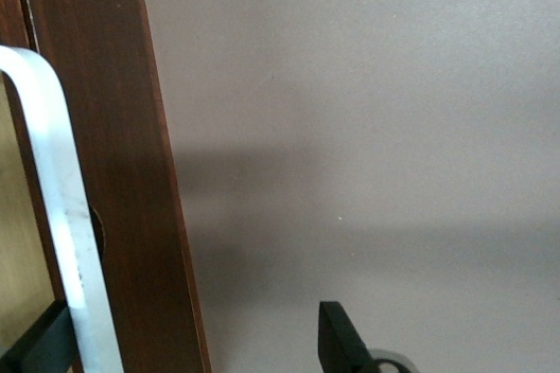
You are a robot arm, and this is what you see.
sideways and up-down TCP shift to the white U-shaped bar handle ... 4.9 centimetres to the left / 9.5 centimetres up
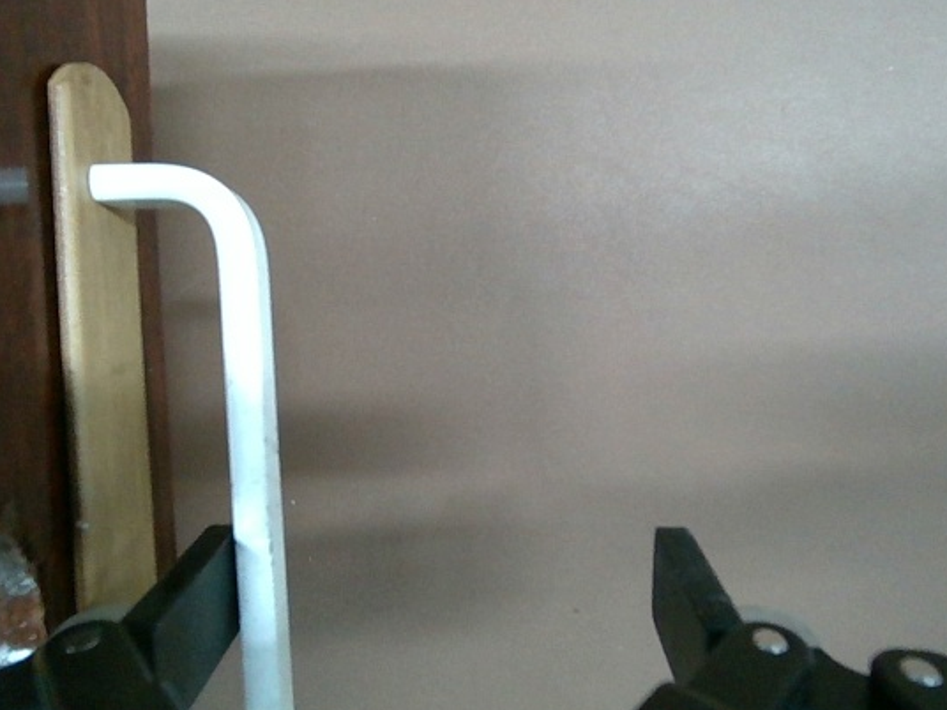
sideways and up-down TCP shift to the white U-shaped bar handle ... 6.3 centimetres to the left / 9.1 centimetres up
